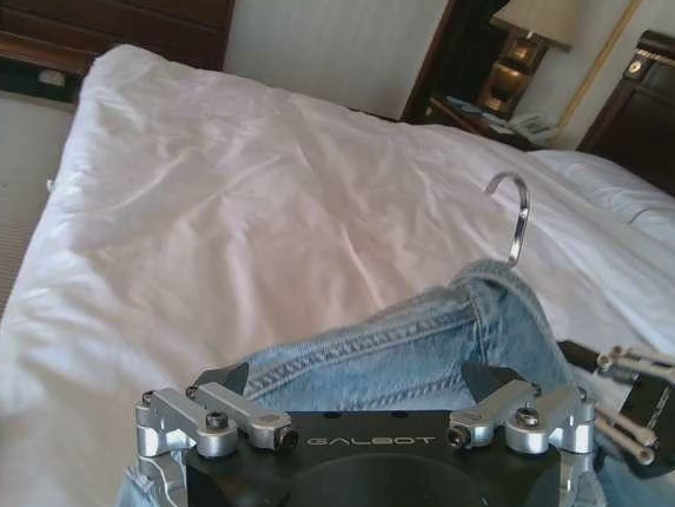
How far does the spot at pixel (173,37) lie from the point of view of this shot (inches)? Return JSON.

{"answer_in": 104.6}

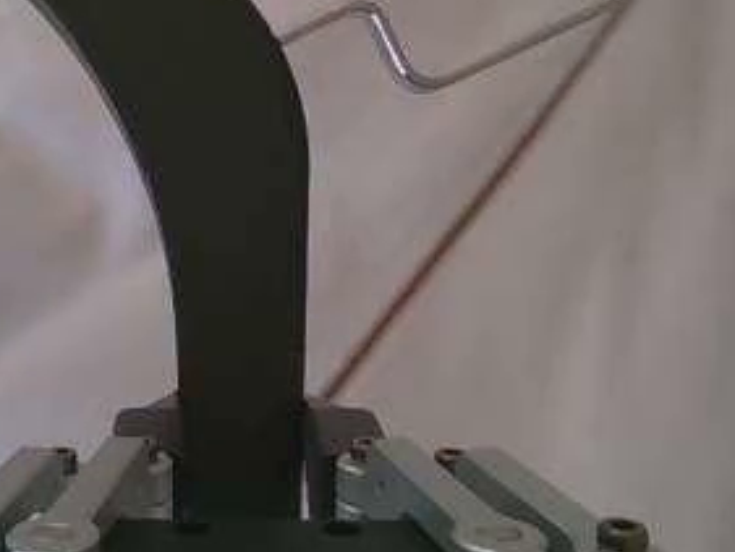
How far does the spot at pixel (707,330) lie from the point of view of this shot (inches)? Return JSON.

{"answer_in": 17.8}

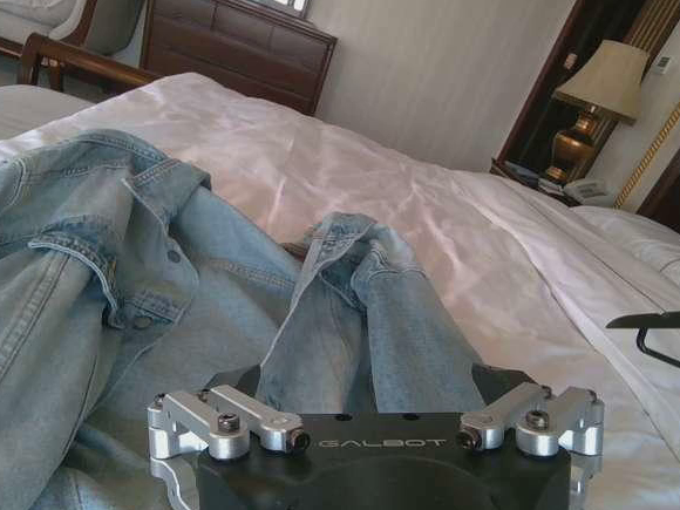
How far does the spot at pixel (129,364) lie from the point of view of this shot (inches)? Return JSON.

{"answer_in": 16.1}

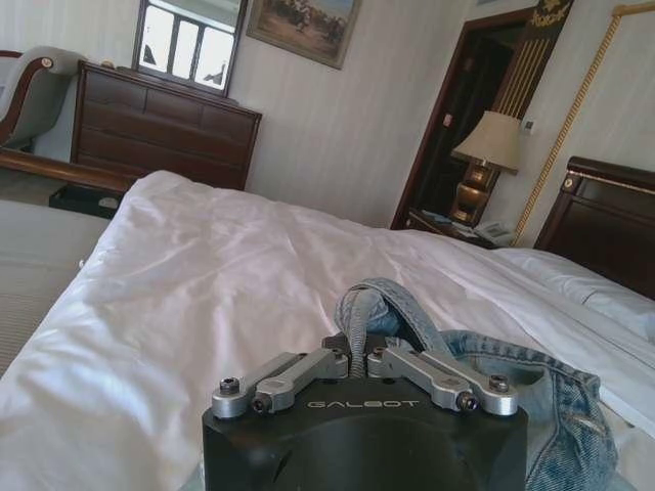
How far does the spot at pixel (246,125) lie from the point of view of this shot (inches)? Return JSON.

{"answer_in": 115.4}

